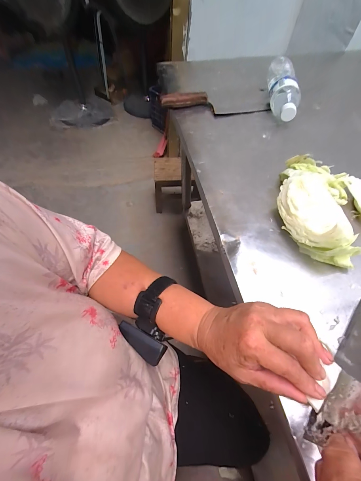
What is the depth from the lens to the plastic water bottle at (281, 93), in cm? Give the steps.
Edges: (280, 56), (288, 122)
Real span across the line of sight ≈ 16.5 cm
Span in the image = sqrt((288 - 280)^2 + (122 - 56)^2) = 66 px
Focal length ≈ 220 px
Distance = focal length * real span / span in the image = 220 * 16.5 / 66 = 55.0 cm
